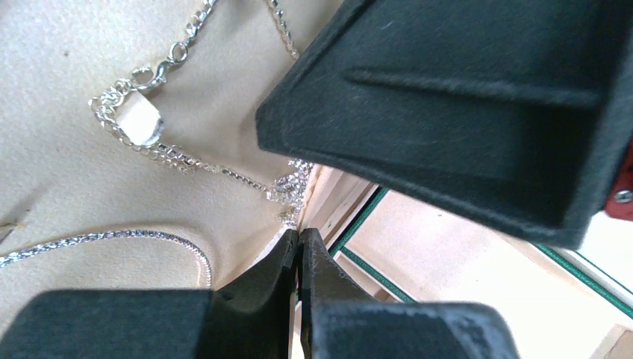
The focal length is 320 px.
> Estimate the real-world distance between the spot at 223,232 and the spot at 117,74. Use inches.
3.1 in
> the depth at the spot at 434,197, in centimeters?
6.5 cm
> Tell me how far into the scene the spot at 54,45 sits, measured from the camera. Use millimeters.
61 mm
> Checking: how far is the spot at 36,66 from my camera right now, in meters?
0.061 m
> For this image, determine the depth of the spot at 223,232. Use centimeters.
13.6 cm
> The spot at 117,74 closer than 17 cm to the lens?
yes
